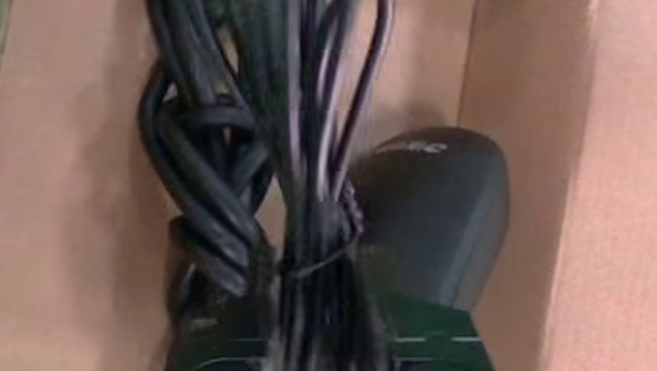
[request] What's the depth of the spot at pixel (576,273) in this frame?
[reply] about 27.1 cm
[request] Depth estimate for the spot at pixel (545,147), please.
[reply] about 28.7 cm
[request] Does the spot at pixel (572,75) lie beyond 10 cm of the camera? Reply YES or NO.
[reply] YES
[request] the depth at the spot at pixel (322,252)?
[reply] about 14.6 cm
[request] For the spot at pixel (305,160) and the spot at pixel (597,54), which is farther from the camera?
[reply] the spot at pixel (597,54)
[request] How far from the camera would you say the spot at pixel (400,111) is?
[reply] about 31.4 cm
